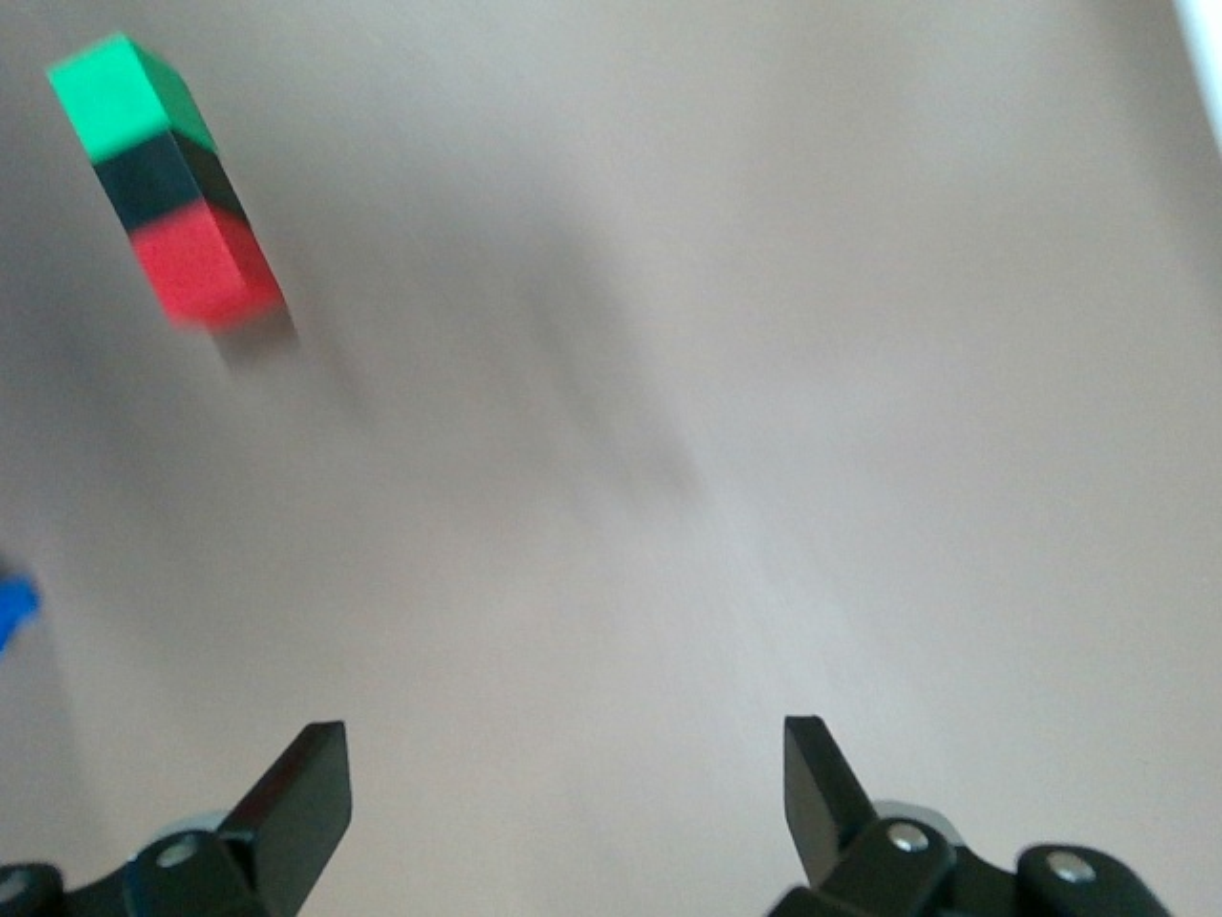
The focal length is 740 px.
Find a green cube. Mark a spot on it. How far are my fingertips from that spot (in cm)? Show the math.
Where the fingertips would meet: pixel (566, 730), depth ~ 16.4 cm
Green cube: pixel (121, 94), depth ~ 28.1 cm
Forward = object depth - fingertip depth = 28.1 - 16.4 = 11.7 cm
Right of the fingertips ~ -17.9 cm
Down from the fingertips ~ -20.1 cm
Straight-line distance = sqrt(forward**2 + right**2 + down**2) = sqrt(11.7**2 + (-17.9)**2 + (-20.1)**2) = 29.3 cm
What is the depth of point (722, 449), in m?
0.332
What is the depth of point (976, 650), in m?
0.342
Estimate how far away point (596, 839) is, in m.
0.351
